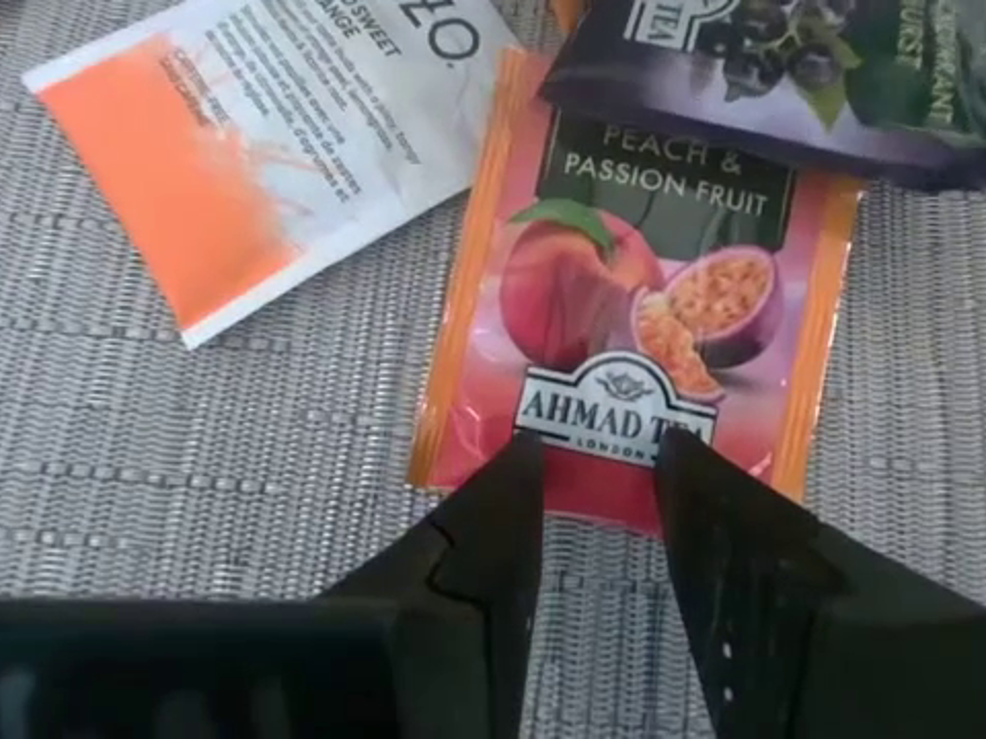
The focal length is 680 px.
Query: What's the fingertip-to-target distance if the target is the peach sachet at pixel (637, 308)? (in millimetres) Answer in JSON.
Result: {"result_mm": 29}
